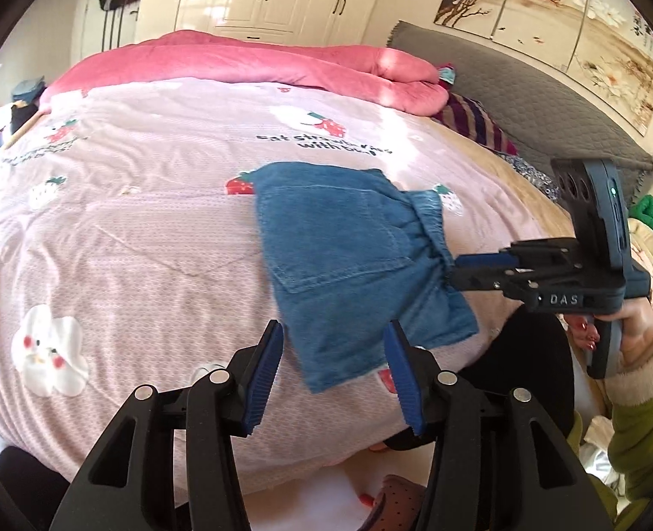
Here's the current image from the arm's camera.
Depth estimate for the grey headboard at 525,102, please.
88.8 cm.
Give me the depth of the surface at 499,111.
104.5 cm.
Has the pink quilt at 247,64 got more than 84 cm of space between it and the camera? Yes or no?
No.
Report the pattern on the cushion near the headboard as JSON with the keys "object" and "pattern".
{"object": "cushion", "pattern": "striped"}
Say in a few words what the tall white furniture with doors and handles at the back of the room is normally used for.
Storing clothes and household items
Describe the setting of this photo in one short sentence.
It is a bedroom, with a folded denim garment lying on a bed.
